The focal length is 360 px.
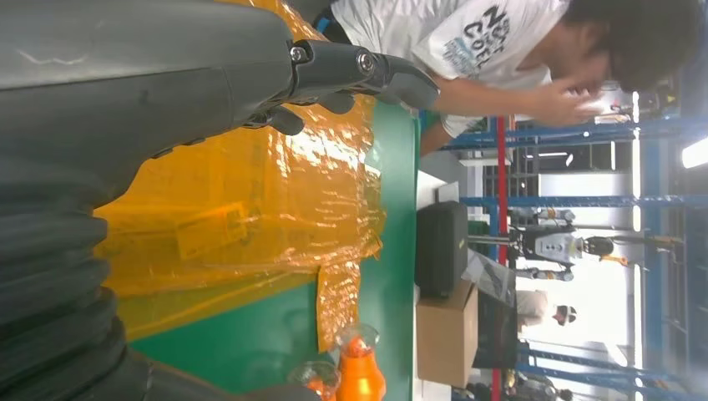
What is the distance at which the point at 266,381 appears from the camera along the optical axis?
389 mm

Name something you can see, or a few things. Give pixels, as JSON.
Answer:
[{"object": "yellow plastic sheet", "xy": [251, 210]}]
